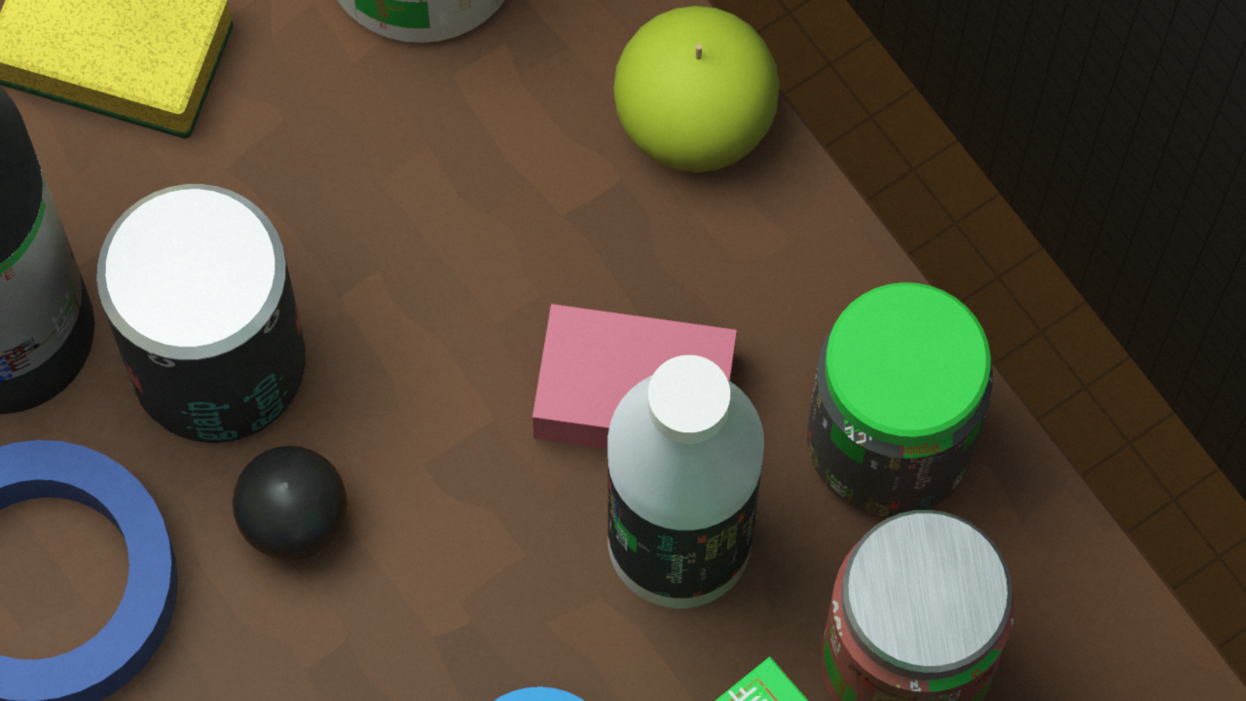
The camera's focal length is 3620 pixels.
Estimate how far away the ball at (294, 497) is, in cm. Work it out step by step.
Physical span ≈ 4.6 cm
Edge pixels: (249, 543), (329, 462)
Span in the image = √((329 - 249)² + (543 - 462)²) = 114 px
Distance from the camera = focal length × physical span / span in the image = 3620 × 4.6 / 114 = 146.1 cm
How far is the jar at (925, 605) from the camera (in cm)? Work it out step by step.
Physical span ≈ 7.1 cm
Edge pixels: (830, 605), (1013, 605)
Span in the image = 1013 - 830 = 183 px
Distance from the camera = focal length × physical span / span in the image = 3620 × 7.1 / 183 = 140.4 cm
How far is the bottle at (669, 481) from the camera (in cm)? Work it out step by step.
Physical span ≈ 5.8 cm
Edge pixels: (607, 481), (759, 481)
Span in the image = 759 - 607 = 152 px
Distance from the camera = focal length × physical span / span in the image = 3620 × 5.8 / 152 = 138.1 cm
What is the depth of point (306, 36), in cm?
157.1
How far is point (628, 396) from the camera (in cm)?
137.6
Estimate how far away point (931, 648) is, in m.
1.367
